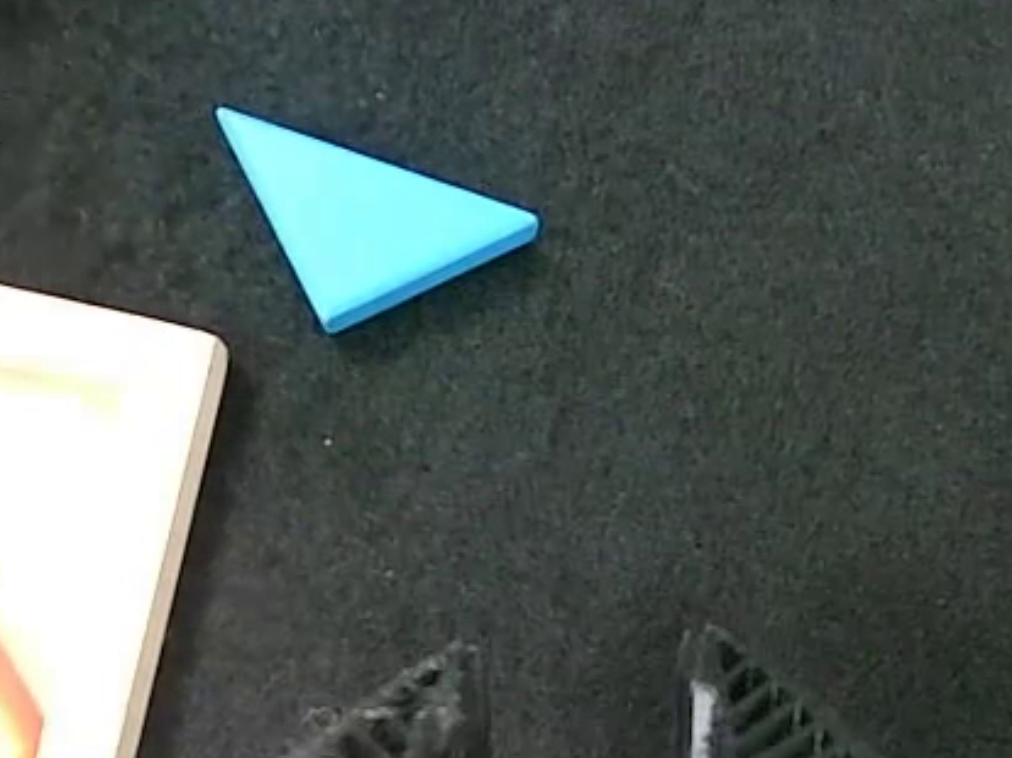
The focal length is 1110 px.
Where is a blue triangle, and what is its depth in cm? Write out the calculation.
Location: (372, 213)
Endpoints: (323, 329), (381, 160)
Size in pixels = √((381 - 323)² + (329 - 160)²) = 179 px
Real size ≈ 2.6 cm
Depth = focal length × real size / size in pixels = 1110 × 2.6 / 179 = 16.1 cm
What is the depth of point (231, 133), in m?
0.156
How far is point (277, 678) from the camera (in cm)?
15.6
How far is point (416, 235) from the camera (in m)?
0.157
